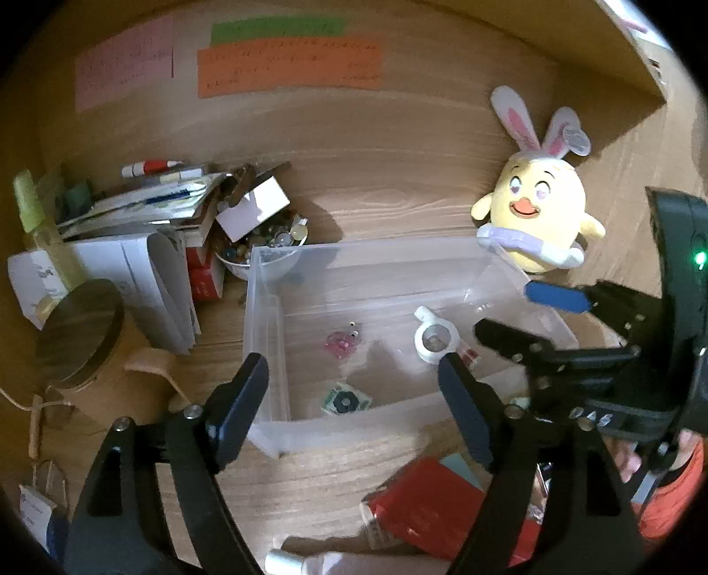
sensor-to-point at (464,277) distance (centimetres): 31.6
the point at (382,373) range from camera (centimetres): 23.6
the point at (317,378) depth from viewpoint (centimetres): 22.8
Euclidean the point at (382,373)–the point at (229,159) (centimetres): 28.9
